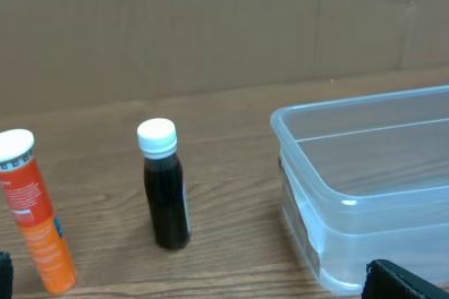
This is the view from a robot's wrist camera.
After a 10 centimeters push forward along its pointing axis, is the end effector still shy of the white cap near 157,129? yep
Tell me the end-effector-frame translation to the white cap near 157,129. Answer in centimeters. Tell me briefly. Shift 2.3 centimeters left, 4.2 centimeters down and 18.5 centimeters forward.
